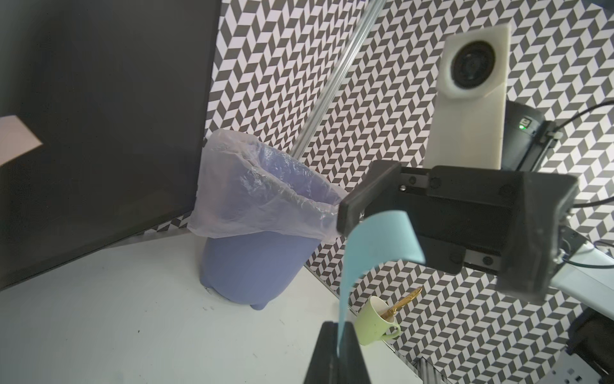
| the surface at (x=83, y=60) depth (from camera) | 12.6 centimetres |
| the surface at (x=394, y=144) or the surface at (x=171, y=12) farther away | the surface at (x=394, y=144) |
| camera depth of the surface at (x=303, y=92) | 66.9 centimetres |
| est. distance the surface at (x=168, y=152) to the surface at (x=394, y=144) | 64.8 centimetres |
| farther item, the surface at (x=168, y=152) vs the surface at (x=389, y=120) | the surface at (x=389, y=120) |
